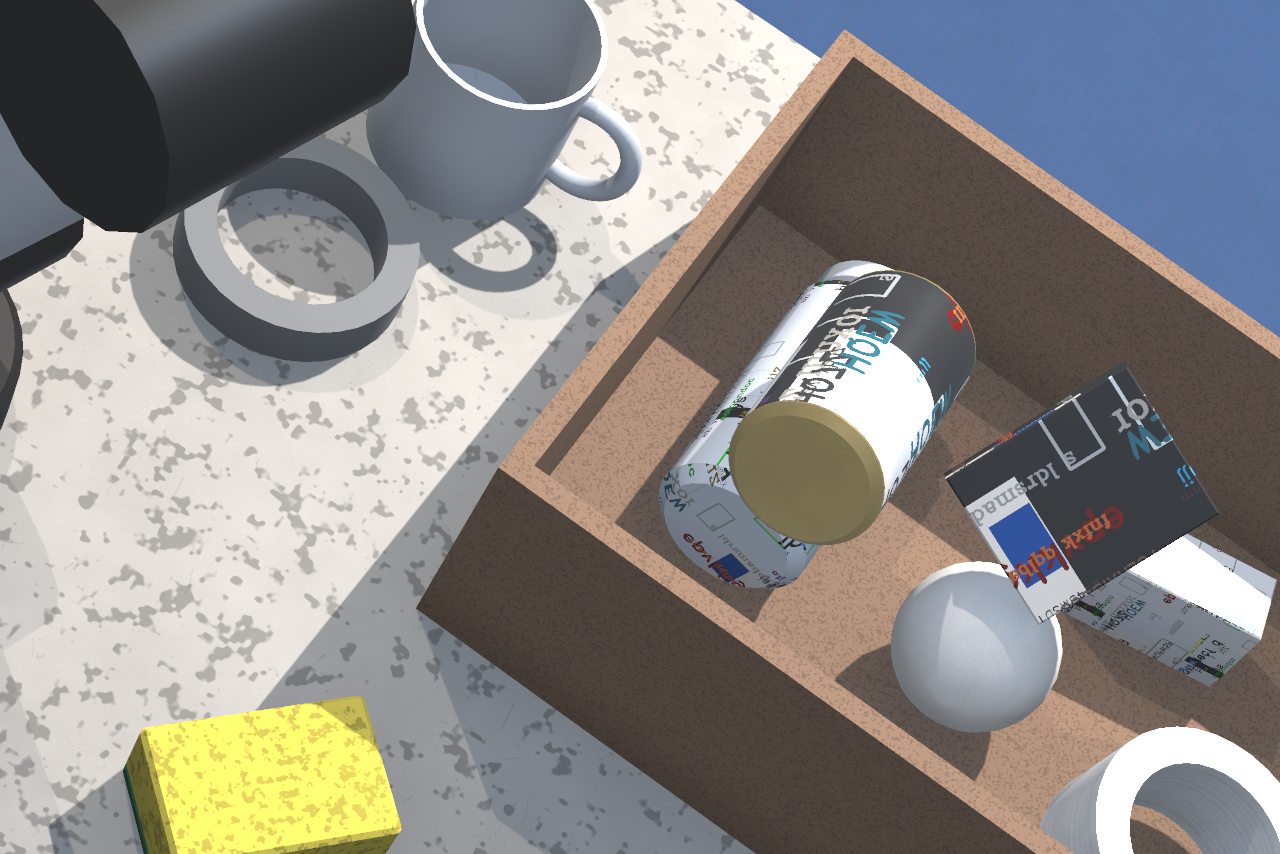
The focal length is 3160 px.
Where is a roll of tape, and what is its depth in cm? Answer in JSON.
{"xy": [289, 319], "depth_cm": 134.3}
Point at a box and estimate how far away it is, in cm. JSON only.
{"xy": [1081, 493], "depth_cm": 129.7}
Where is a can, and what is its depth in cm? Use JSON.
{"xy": [852, 408], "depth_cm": 124.0}
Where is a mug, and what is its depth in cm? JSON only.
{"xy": [484, 135], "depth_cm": 137.8}
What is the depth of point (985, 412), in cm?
146.9
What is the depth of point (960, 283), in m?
1.46
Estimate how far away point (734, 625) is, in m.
1.22
